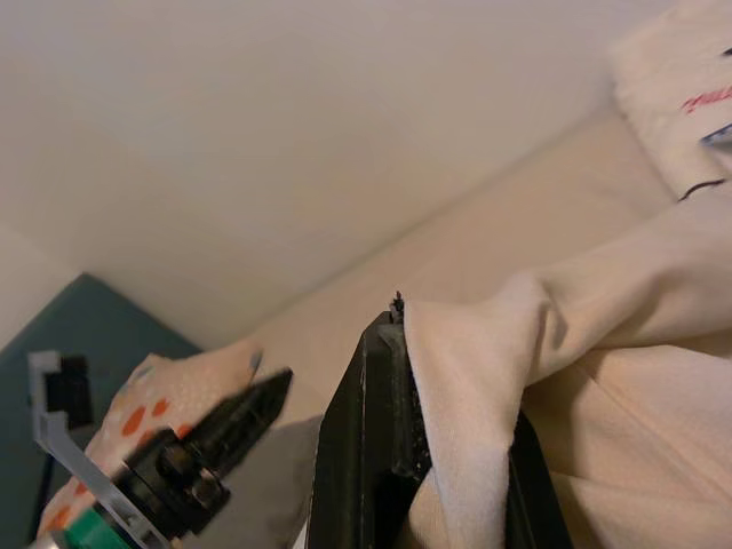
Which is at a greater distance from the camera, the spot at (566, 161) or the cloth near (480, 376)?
Farther: the spot at (566, 161)

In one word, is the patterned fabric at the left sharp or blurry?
Blurry

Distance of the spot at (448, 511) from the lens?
The depth is 6.1 centimeters.

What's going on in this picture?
A black gripper is holding a piece of cream-coloured fabric over a pale surface beside a plain wall, with another black-tipped robotic gripper at the lower left.

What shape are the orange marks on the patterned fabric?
Roundish, oval spots

